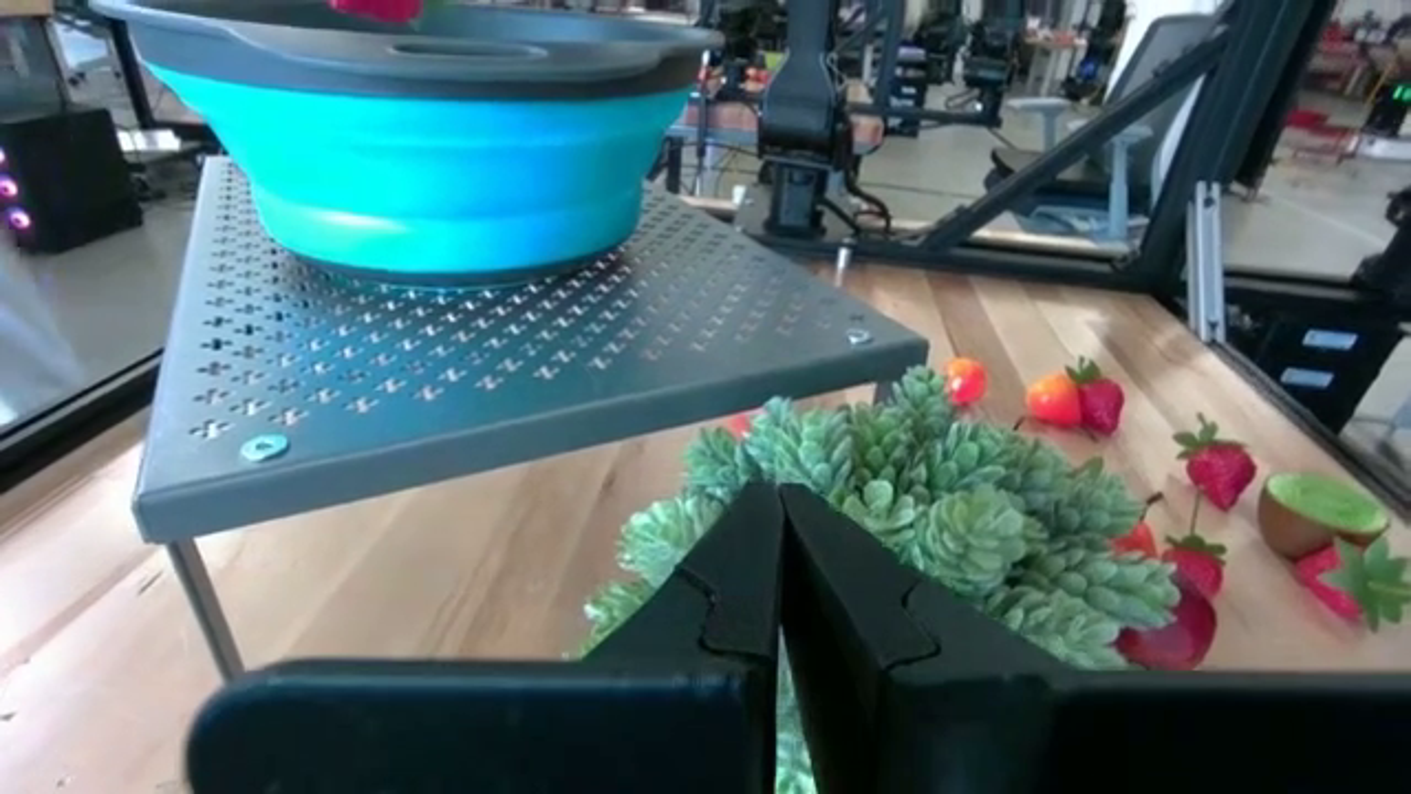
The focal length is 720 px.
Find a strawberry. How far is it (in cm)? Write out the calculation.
Location: (1222, 470)
Edges: (1192, 482), (1232, 441)
Span in the image = √((1232 - 1192)² + (482 - 441)²) = 57 px
Actual span ≈ 3.2 cm
Distance = focal length · actual span / span in the image = 720 · 3.2 / 57 = 40.4 cm
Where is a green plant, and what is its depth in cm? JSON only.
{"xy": [953, 521], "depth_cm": 14.5}
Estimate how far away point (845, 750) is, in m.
0.071
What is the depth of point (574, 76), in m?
0.181
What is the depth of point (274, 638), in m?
0.285
